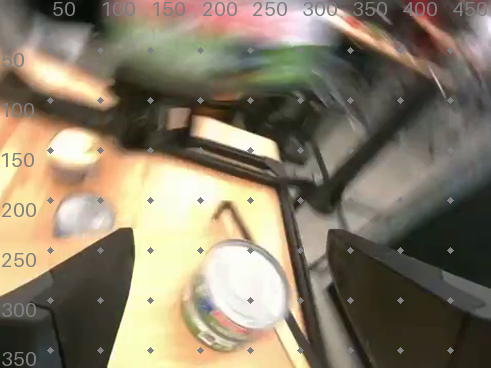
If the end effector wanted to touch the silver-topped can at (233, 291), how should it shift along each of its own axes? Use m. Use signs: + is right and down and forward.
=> [+0.016, +0.122, +0.128]
